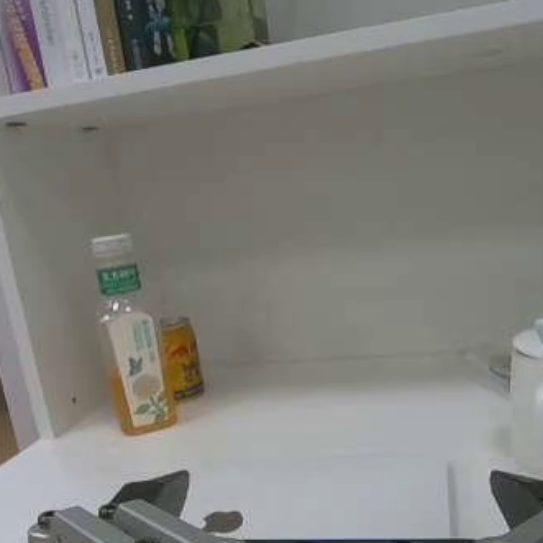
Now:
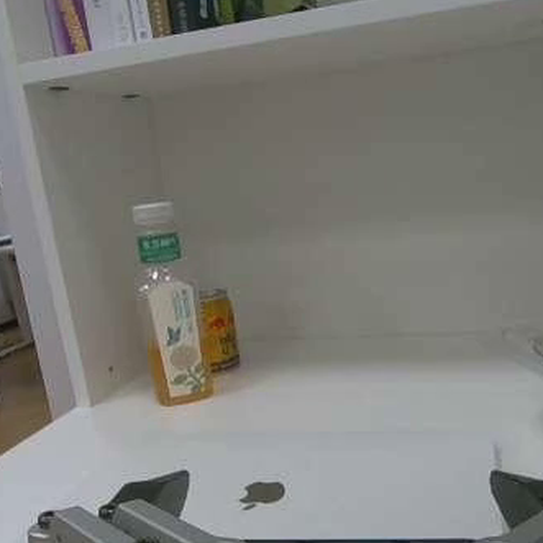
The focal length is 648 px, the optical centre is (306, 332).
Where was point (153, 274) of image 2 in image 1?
[113, 305]
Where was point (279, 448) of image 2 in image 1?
[239, 476]
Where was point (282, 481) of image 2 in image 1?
[240, 510]
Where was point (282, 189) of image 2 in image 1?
[243, 216]
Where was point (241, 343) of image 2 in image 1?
[204, 370]
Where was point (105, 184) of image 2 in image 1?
[65, 216]
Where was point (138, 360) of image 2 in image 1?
[101, 390]
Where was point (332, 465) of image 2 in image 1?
[290, 491]
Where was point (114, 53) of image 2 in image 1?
[70, 89]
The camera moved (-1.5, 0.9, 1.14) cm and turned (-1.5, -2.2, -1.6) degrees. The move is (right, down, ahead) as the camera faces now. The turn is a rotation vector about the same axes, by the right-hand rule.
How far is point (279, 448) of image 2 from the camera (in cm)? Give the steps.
In image 1: (239, 476)
Lens distortion: small
Corrected for the turn = (239, 476) rotated by (1.5, 2.2, 1.6) degrees = (261, 456)
Disparity in x = 261 − 279 = -18 px
Pixels from centre = 261 − 306 = -45 px
Depth = (focal length × move right − pixels from centre × move ahead) / disparity = (648 × (-1.5) − (-45) × 1.14) / (-18) = (-972 − (-51.3)) / (-18) = -920.7 / (-18) = 51.2 cm
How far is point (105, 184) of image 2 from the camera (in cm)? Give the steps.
In image 1: (65, 216)
Lens distortion: small
Corrected for the turn = (65, 216) rotated by (1.5, 2.2, 1.6) degrees = (95, 194)
Disparity in x = 95 − 105 = -10 px
Pixels from centre = 95 − 306 = -211 px
Depth = (focal length × move right − pixels from centre × move ahead) / disparity = (648 × (-1.5) − (-211) × 1.14) / (-10) = (-972 − (-240.54)) / (-10) = -731.46 / (-10) = 73.1 cm
